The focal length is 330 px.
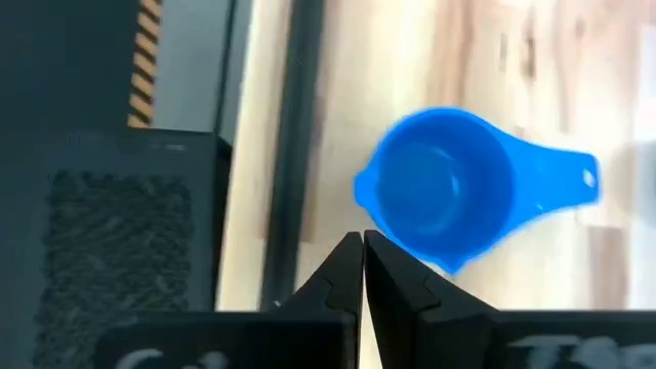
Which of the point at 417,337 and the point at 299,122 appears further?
the point at 299,122

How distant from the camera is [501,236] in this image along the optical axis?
0.168m

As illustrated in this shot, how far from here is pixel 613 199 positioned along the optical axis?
227mm

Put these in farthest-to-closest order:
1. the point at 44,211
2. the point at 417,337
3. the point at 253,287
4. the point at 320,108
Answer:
the point at 44,211 → the point at 320,108 → the point at 253,287 → the point at 417,337

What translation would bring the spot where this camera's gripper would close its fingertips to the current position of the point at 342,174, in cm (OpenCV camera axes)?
(-0.3, -2.8, 10.2)

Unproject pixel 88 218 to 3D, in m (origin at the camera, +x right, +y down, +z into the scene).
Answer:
(-0.335, 0.043, 0.455)

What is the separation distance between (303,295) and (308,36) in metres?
0.178

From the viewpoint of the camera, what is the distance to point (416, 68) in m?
0.221

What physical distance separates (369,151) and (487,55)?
0.107m

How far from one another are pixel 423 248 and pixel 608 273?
0.492ft

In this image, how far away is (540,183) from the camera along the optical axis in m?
0.174

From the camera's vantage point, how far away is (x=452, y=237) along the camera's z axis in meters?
0.183

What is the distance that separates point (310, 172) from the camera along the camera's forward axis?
210mm

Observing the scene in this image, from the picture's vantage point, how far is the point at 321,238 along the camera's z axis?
8.19 inches

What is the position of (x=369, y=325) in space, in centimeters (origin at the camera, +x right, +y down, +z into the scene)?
(2.4, 8.6, 20.8)

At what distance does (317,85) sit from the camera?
0.212 meters

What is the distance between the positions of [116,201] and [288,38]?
391 millimetres

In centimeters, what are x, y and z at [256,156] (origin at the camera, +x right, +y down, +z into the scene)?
(-4.4, -1.9, 19.6)

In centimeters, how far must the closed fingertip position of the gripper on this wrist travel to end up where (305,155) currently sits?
10.1

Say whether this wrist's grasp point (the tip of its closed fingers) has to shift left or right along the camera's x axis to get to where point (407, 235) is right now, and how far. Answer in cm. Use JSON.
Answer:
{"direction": "right", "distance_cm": 3.3}

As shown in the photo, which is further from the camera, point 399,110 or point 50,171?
point 50,171

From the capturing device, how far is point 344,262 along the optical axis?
0.079 meters

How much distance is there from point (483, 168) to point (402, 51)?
9.5cm

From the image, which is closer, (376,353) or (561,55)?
(376,353)

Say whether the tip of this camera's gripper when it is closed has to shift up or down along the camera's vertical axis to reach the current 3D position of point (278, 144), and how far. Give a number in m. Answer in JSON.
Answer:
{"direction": "up", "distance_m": 0.045}

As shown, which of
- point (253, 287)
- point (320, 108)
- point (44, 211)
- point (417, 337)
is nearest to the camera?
point (417, 337)

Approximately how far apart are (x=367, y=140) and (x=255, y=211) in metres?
0.083
